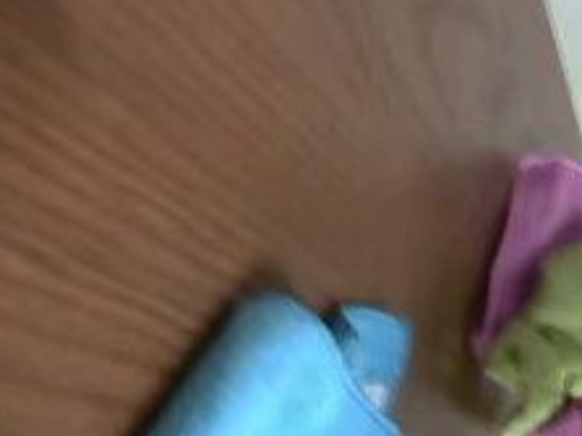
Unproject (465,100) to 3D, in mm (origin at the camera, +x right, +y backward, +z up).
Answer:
(86, -442, 59)

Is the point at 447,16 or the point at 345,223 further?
the point at 447,16

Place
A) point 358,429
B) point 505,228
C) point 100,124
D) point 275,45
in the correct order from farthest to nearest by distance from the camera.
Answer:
point 505,228 > point 358,429 > point 275,45 > point 100,124

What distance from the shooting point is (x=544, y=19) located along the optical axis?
0.551m

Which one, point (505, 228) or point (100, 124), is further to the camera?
point (505, 228)

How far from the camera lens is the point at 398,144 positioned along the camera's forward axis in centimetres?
37.1

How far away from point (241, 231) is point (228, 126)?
35 millimetres

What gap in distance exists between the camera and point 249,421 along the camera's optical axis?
253 millimetres

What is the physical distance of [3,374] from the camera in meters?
0.182

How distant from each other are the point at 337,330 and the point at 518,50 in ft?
0.841

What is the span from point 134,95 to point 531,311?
39.1 cm

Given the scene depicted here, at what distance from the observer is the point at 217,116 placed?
24.1 cm

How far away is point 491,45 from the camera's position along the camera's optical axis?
0.465m

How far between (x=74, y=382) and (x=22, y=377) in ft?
0.062

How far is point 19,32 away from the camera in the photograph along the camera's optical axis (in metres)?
0.170

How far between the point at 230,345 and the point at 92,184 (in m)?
0.078

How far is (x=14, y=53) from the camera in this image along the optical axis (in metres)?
0.169

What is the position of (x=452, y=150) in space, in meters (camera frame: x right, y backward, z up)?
(0.080, -0.441, 0.034)

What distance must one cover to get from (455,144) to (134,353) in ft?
0.856

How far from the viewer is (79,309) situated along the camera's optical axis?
0.202 meters

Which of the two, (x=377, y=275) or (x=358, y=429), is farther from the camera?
(x=377, y=275)

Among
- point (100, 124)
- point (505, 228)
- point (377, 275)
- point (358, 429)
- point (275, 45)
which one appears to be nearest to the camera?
point (100, 124)

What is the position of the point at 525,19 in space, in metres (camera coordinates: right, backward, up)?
(0.134, -0.514, 0.115)
